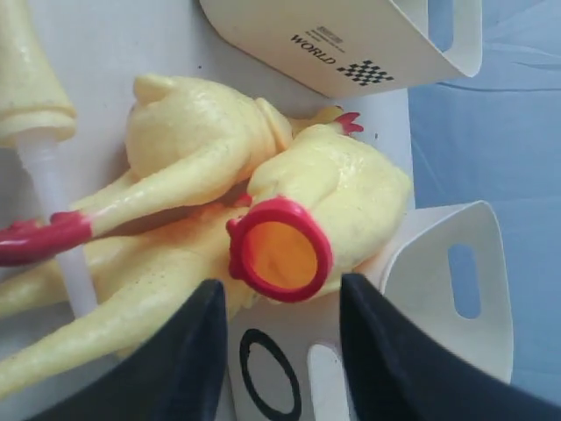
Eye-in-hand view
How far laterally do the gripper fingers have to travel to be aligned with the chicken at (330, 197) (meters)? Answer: Right by 0.024 meters
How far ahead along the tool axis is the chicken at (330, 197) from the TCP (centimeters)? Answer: 9.3 centimeters
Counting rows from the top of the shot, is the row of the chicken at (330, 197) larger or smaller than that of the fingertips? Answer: Smaller
